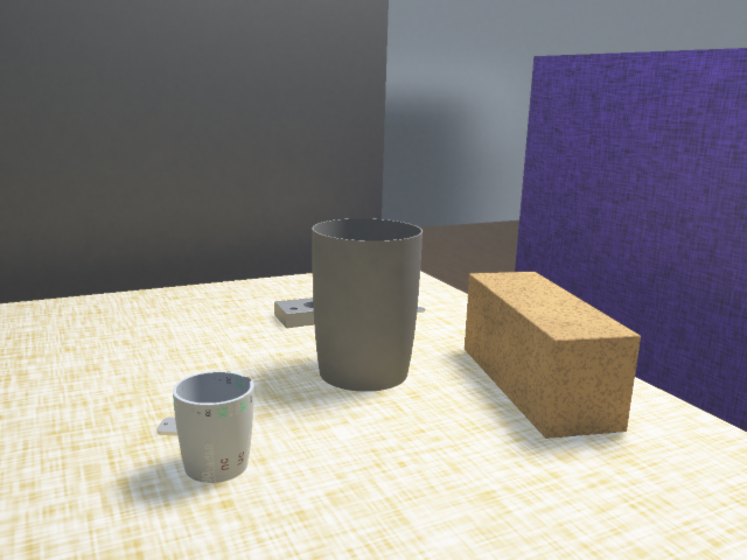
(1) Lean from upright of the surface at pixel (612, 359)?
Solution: 0°.
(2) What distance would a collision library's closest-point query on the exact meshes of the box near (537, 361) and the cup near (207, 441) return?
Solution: 9.8 inches.
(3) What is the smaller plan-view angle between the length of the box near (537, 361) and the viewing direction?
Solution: 13°.
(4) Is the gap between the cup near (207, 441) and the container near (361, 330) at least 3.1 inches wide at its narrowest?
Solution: Yes.
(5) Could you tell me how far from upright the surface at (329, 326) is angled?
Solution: 3°.
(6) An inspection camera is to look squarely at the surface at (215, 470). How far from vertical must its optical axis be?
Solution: 82°.
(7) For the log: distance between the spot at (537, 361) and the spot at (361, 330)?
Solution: 6.5 inches.
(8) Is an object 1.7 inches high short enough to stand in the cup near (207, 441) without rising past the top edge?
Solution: Yes.
